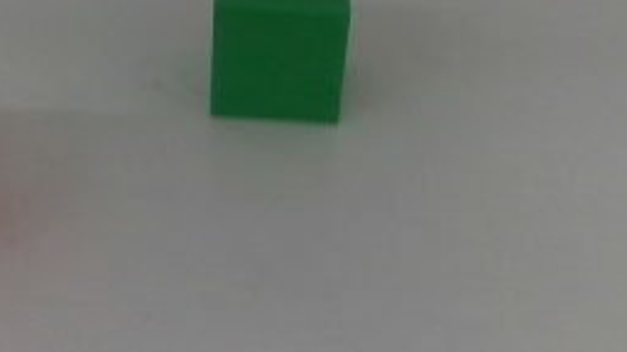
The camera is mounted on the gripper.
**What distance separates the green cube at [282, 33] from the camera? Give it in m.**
0.413 m

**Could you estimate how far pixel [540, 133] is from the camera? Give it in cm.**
45.7 cm

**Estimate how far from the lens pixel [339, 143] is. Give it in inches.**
17.1 in

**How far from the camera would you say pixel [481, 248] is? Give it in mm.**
393 mm

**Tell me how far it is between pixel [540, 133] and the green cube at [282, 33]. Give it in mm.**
119 mm

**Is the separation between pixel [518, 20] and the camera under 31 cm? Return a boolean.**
false

